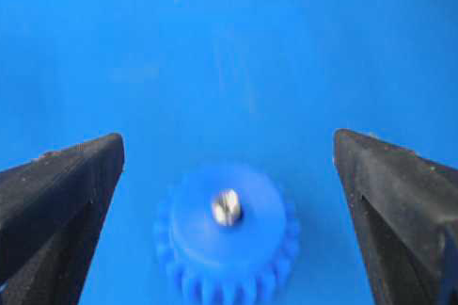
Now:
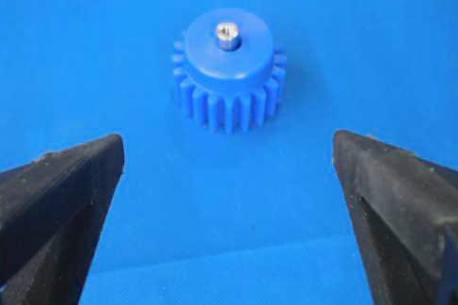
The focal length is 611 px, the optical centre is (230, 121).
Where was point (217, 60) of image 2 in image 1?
[214, 241]
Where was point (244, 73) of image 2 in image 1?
[248, 261]
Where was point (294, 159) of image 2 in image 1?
out of view
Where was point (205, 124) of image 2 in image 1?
[198, 303]
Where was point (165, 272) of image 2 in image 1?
out of view
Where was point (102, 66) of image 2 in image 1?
hidden
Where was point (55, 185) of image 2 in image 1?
on the gripper
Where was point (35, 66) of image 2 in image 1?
out of view
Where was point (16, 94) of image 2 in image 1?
out of view
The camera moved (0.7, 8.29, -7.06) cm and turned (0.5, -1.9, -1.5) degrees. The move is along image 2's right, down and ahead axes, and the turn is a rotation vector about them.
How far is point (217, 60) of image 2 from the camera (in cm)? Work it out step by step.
In image 1: (214, 241)
Lens distortion: small
Without the rotation = (214, 241) rotated by (-0.5, 1.9, 1.5) degrees = (231, 246)
Shift in y = 246 − 60 = 186 px
Pixels from centre = 246 − 121 = 125 px
Depth = (focal length × move down − pixels from centre × move ahead) / shift = (611 × 8.29 − 125 × (-7.06)) / 186 = (5065.19 − (-882.5)) / 186 = 5947.69 / 186 = 32.0 cm
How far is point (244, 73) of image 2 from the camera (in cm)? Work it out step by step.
In image 1: (248, 261)
Lens distortion: small
Without the rotation = (248, 261) rotated by (-0.5, 1.9, 1.5) degrees = (265, 268)
Shift in y = 268 − 73 = 195 px
Pixels from centre = 268 − 121 = 147 px
Depth = (focal length × move down − pixels from centre × move ahead) / shift = (611 × 8.29 − 147 × (-7.06)) / 195 = (5065.19 − (-1037.82)) / 195 = 6103.01 / 195 = 31.3 cm
